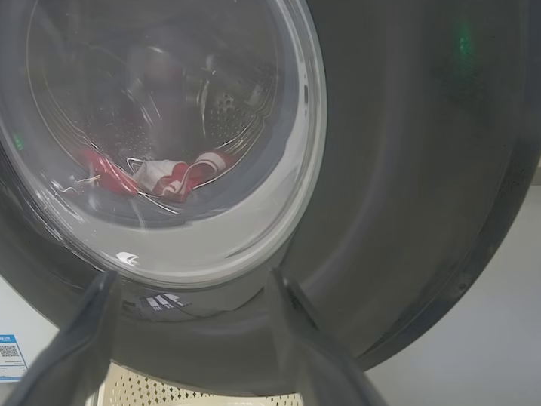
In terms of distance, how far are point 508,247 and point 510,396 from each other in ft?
1.522

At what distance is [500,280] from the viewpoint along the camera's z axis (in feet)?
2.958

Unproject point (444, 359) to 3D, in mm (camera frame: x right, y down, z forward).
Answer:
(291, 268, 686)

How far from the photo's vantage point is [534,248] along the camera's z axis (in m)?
1.023

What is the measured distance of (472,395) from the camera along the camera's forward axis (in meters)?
0.628

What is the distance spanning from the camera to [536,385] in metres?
0.665

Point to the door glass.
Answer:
[163,174]

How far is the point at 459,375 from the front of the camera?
2.164ft

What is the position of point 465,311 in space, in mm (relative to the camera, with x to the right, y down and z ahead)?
(375, 213, 798)

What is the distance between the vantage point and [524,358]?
71.4 centimetres

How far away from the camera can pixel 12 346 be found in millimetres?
456

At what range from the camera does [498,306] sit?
0.822m
